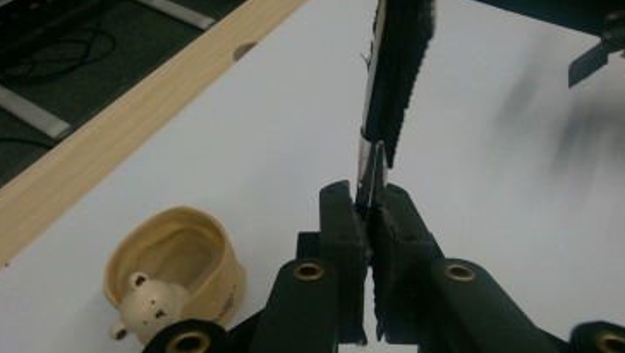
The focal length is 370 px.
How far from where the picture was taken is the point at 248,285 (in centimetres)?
29.8

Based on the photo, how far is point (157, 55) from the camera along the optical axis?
1.571 metres

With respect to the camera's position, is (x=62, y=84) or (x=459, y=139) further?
(x=62, y=84)

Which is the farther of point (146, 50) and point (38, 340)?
point (146, 50)

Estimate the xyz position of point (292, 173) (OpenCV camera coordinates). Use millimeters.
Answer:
(-19, -2, 363)

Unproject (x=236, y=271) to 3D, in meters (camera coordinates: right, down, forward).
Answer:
(-0.052, 0.066, 0.258)

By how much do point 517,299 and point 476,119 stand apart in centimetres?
20.0

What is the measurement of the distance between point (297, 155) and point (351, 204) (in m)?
0.282

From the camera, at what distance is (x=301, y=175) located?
0.362 metres

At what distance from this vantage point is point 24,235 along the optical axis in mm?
352

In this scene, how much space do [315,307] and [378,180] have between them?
37 millimetres

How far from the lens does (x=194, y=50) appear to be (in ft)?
1.677

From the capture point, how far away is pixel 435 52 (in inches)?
18.61

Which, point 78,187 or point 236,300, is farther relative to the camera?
point 78,187

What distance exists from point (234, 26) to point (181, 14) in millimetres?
1347

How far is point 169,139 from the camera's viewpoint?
39.0 cm

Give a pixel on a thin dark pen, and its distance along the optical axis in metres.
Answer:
(394,77), 0.071 metres

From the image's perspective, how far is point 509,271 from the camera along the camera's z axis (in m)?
0.302
